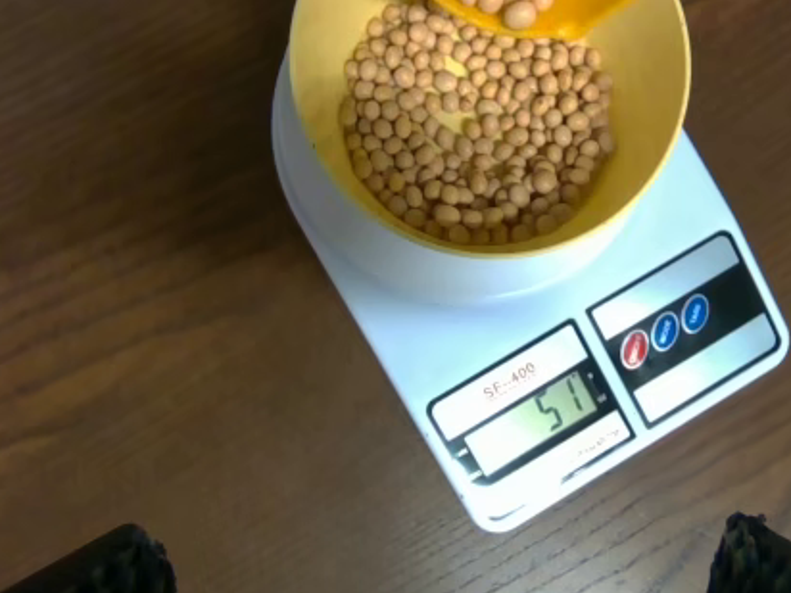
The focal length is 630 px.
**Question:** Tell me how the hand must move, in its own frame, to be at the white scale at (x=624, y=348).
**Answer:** right by 0.072 m, down by 0.039 m, forward by 0.151 m

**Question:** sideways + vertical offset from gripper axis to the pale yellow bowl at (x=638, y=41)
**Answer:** right by 0.063 m, up by 0.072 m

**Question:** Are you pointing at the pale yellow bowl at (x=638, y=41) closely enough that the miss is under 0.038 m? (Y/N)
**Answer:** N

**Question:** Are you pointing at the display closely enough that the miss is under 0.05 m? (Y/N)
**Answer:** N

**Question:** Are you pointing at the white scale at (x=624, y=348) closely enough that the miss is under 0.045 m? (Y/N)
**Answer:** N

